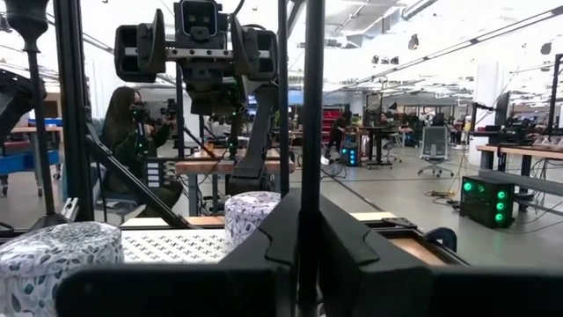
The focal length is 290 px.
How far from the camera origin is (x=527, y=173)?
326.7 centimetres

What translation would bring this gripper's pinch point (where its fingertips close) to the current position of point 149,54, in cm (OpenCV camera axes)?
(-15.6, -13.2, 20.7)

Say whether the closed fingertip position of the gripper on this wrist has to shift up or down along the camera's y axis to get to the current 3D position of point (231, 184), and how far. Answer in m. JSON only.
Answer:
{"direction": "down", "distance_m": 0.043}

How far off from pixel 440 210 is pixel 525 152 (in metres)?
1.060

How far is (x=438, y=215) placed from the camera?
3.261 m

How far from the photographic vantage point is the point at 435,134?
17.647ft

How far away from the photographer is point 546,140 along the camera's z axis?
2983mm

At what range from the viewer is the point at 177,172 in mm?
1825

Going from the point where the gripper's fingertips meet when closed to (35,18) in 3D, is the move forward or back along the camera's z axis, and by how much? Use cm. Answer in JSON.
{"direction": "forward", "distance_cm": 10.6}

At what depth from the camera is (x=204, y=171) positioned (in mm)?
1816

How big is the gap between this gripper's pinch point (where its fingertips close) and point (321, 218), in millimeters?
24

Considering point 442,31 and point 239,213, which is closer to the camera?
point 239,213

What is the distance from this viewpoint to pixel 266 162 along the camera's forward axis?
0.662m

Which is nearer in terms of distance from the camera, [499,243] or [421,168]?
[499,243]

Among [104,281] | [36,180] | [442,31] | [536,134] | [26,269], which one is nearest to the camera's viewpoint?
[104,281]

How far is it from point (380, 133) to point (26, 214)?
557.7 centimetres

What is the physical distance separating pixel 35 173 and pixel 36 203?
743mm

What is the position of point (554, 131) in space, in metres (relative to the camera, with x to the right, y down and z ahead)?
(2.885, -0.255, 2.974)

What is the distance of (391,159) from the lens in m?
5.860

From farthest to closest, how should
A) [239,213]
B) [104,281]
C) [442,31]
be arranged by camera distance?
[442,31], [239,213], [104,281]

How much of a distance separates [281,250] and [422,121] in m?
6.337

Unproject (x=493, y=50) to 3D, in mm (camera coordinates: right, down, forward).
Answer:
(3355, -1657, 4449)

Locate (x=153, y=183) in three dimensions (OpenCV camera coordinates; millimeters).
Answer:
(-847, 184, 1905)

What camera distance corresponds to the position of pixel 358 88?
571.9cm

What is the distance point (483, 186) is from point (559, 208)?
3.212 ft

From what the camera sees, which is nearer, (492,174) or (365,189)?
(492,174)

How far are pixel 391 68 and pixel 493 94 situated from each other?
1829mm
